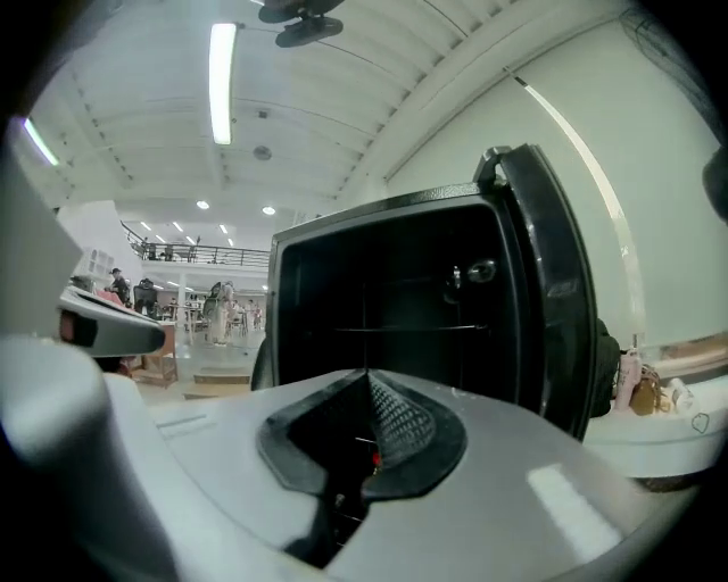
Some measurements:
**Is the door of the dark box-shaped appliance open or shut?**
The door of the appliance is open.

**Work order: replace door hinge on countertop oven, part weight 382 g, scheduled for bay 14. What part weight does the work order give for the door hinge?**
The work order gives a part weight of 382 g.

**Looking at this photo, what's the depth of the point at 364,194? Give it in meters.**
2.016 meters

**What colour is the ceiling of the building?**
White

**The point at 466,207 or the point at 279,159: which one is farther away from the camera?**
The point at 279,159

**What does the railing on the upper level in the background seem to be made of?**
Metal

